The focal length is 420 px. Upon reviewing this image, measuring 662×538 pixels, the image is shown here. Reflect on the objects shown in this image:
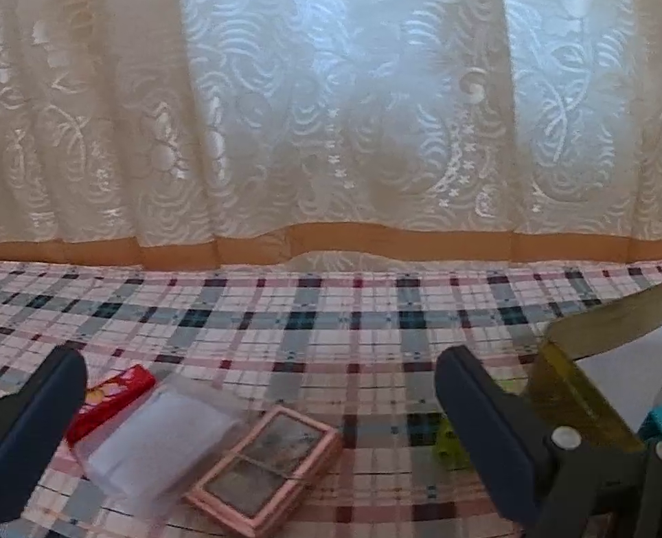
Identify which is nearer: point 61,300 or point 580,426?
point 580,426

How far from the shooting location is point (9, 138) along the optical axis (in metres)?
0.327

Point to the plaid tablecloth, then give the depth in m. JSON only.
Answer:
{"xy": [243, 310], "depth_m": 0.334}

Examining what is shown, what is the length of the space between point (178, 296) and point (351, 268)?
0.159 metres

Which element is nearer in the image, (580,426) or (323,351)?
(580,426)

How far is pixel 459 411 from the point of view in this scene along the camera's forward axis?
97 millimetres

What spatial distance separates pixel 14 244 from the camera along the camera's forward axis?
39.4 cm

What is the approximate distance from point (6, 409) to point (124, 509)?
0.134 m

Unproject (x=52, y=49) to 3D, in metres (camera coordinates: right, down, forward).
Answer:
(-0.255, -0.205, 0.289)

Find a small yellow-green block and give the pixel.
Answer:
(450, 444)

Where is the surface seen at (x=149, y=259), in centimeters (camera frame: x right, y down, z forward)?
(-17.9, -0.8, 38.8)

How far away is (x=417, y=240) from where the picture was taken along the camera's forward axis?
38.4 centimetres

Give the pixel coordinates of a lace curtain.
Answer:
(271, 33)

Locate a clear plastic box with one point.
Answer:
[167, 435]

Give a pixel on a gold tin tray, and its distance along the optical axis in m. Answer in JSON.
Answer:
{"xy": [573, 388], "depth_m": 0.181}

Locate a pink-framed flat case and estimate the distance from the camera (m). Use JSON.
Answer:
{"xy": [265, 469], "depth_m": 0.177}

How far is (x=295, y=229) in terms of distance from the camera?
392 mm

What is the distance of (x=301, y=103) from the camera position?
1.120 feet

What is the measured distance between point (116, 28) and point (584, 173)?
437 mm

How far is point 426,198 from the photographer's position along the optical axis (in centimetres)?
36.3

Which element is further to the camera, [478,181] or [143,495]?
[478,181]

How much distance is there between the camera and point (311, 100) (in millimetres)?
343

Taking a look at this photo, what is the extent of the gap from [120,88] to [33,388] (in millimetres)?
312
